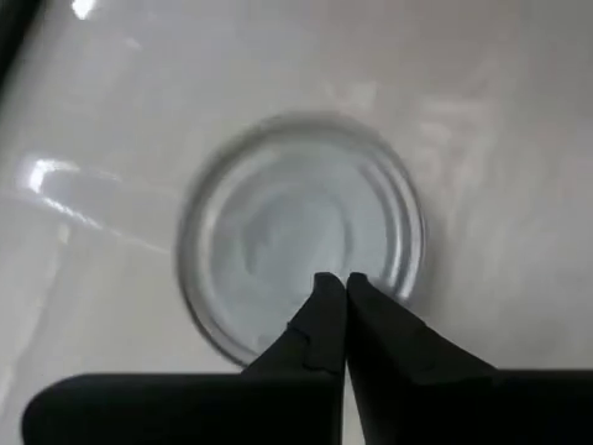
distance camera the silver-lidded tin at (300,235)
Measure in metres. Close to 0.168 metres.
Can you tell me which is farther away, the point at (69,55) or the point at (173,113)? The point at (69,55), I'd say.
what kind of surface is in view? glossy, pale greyish surface
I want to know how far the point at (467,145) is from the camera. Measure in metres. The depth is 0.152 metres.
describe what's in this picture A blurry view of a round silver metal object, like a can or tin lid, on a shiny pale surface, with black gripper fingers at the bottom.
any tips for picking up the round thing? Grip it gently by opposite sides of the rim, since the metal looks smooth and may slip.
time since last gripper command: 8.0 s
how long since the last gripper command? It's been 8.0 s since the last gripper command.
